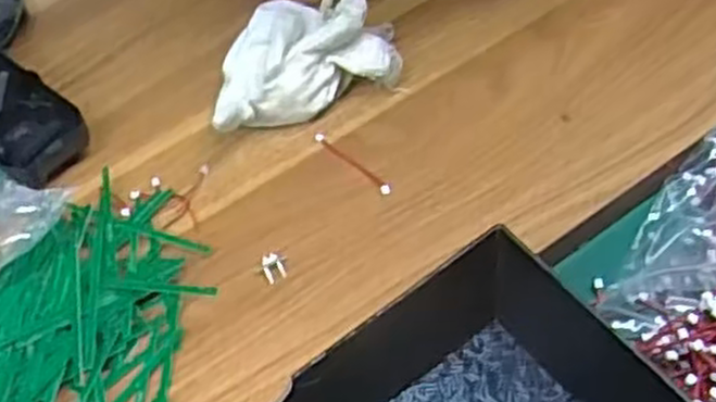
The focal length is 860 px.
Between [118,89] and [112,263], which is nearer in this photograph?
[112,263]

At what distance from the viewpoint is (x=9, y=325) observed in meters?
0.423

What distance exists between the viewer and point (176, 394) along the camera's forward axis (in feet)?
1.319

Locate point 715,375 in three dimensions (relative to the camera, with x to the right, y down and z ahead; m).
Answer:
(0.164, 0.080, 0.391)

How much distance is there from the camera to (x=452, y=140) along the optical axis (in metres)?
0.474

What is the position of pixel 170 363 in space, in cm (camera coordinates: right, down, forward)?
(-8.9, 7.7, 41.1)

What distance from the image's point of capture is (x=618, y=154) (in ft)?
1.493

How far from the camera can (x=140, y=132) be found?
1.641 ft

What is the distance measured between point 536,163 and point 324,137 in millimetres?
117

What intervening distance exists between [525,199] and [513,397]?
4.09 inches

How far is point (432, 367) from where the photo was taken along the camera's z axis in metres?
0.415

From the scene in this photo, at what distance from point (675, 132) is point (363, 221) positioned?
0.175m

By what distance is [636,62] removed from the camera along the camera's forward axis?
0.494 metres

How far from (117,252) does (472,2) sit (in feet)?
0.850

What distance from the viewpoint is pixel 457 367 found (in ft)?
1.354

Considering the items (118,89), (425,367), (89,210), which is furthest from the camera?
(118,89)

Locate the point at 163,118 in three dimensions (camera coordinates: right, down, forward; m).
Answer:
(-0.113, -0.048, 0.508)

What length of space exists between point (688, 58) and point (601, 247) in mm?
129

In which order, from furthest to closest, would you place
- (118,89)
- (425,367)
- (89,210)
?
(118,89)
(89,210)
(425,367)

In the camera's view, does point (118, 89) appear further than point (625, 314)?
Yes

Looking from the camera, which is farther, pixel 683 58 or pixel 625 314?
pixel 683 58

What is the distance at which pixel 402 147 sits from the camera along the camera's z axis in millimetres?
472
